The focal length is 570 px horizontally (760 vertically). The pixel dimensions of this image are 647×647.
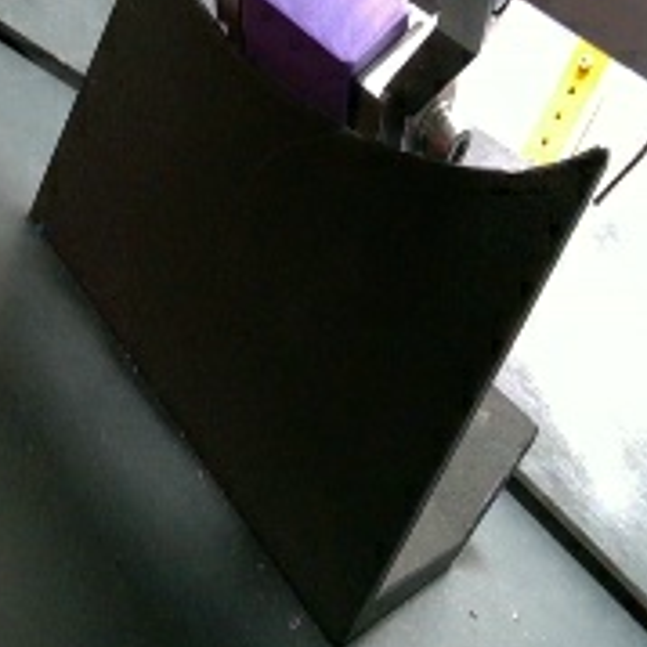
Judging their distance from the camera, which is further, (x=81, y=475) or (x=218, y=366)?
(x=218, y=366)

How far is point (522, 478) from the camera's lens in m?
0.304

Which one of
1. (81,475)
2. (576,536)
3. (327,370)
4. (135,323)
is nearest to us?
(81,475)

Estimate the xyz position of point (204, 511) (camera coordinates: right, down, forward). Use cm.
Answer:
(-2.1, 2.5, 10.0)

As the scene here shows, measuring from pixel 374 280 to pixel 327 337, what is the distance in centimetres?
1.2

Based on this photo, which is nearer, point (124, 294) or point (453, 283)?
point (453, 283)

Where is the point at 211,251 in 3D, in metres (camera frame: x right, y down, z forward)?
(-0.024, -0.012, 0.121)

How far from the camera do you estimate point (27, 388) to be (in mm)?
91

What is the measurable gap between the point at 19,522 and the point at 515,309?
0.248ft

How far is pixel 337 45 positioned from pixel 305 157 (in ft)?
0.059

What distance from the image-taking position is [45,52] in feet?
1.108

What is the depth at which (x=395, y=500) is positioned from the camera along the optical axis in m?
0.098

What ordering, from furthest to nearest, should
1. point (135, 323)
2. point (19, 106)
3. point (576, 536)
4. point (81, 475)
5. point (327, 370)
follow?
1. point (576, 536)
2. point (19, 106)
3. point (135, 323)
4. point (327, 370)
5. point (81, 475)

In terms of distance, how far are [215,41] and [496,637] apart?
0.129 metres

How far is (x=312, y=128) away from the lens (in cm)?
11.3

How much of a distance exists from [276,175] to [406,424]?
0.046m

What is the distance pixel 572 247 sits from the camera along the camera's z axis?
0.398 metres

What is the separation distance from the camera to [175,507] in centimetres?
9.5

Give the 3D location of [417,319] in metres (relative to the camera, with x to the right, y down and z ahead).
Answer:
(0.016, -0.001, 0.099)

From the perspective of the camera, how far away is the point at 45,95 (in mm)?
285

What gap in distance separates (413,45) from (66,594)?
0.095 m

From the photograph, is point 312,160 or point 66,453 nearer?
point 66,453

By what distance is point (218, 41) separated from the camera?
12.5cm
